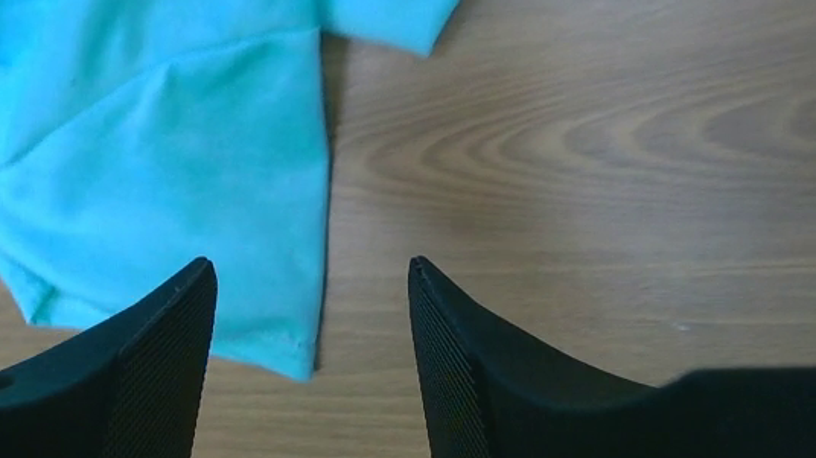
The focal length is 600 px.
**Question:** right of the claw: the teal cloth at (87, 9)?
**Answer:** No.

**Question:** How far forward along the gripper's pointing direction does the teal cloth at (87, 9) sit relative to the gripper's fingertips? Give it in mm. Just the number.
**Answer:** 89

